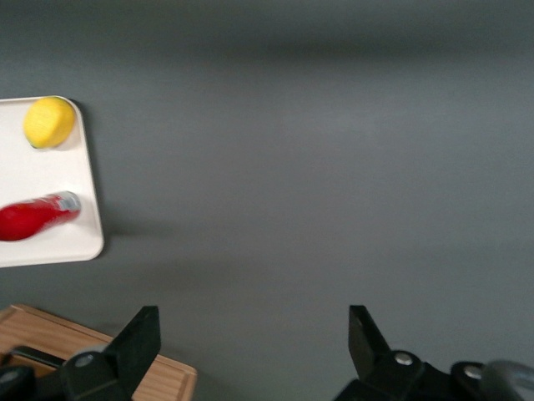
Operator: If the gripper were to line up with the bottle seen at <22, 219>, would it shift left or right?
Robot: I'd say left.
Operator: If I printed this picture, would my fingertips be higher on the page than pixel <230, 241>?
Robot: No.
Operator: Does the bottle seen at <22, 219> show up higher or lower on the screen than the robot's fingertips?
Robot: In the image, the bottle seen at <22, 219> appears higher than the robot's fingertips.
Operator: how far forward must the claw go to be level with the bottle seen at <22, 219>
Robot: Approximately 24.7 cm.
